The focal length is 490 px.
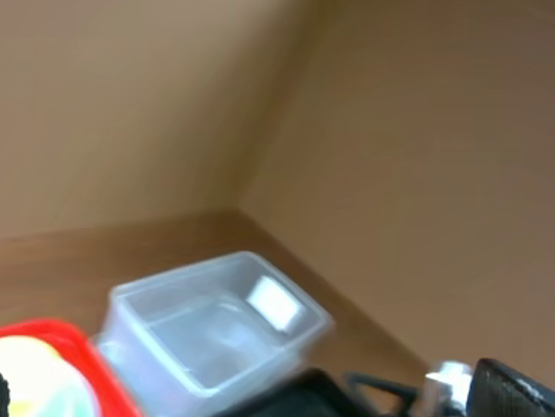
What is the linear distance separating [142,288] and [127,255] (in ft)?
0.642

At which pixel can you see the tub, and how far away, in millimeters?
(206,331), 742 millimeters

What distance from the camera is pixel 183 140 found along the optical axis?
2.882 ft

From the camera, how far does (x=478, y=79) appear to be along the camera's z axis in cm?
83.0

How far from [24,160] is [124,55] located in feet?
0.671

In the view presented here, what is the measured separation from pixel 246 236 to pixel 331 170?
23.6cm

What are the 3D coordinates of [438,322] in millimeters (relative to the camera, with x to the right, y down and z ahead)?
(292, 209, 911)

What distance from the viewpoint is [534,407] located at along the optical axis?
77 mm

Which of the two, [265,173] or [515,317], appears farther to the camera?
[265,173]

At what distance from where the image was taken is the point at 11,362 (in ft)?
1.576

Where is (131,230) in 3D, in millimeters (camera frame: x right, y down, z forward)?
(-273, 40, 883)

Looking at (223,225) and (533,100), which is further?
(223,225)

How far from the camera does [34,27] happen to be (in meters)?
0.556

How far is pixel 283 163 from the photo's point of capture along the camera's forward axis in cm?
108.5

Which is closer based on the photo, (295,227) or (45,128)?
(45,128)

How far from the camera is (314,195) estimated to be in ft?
3.420

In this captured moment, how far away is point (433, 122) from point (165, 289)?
547mm

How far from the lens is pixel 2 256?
670mm
